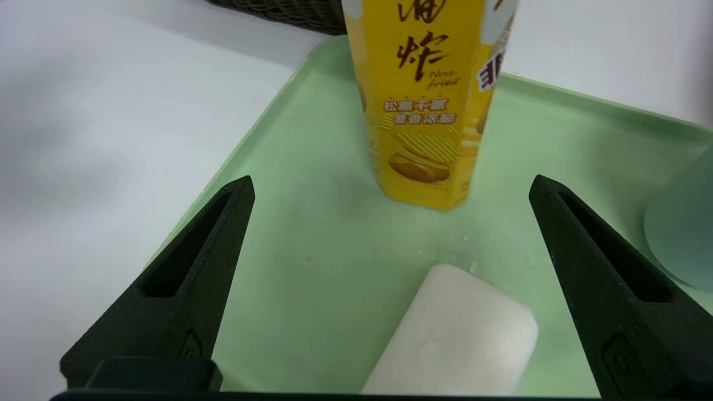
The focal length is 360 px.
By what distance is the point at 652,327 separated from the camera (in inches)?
2.58

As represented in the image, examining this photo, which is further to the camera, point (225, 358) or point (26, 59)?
point (26, 59)

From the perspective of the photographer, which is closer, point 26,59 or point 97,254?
point 97,254

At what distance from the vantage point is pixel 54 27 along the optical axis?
39.2cm

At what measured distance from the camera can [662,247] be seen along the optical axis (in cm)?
18.6

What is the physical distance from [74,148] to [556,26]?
0.417 meters

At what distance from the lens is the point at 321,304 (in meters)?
0.216

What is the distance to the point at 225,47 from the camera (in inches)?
13.34

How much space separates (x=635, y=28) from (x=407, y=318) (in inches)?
11.58

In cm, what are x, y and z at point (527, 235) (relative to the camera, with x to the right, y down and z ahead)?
(10.2, 2.0, 21.8)

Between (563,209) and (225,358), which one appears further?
(225,358)

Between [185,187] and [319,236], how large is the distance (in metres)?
0.116

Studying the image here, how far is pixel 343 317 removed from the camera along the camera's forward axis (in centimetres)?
21.1

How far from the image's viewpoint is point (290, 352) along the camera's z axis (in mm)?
207

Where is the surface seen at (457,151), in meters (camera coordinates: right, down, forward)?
(0.045, -0.024, 0.168)

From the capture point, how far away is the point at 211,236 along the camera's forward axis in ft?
0.295

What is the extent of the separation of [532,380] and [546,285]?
0.169 ft

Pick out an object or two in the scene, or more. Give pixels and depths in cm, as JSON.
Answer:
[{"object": "snack box", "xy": [426, 106], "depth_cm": 14.8}]
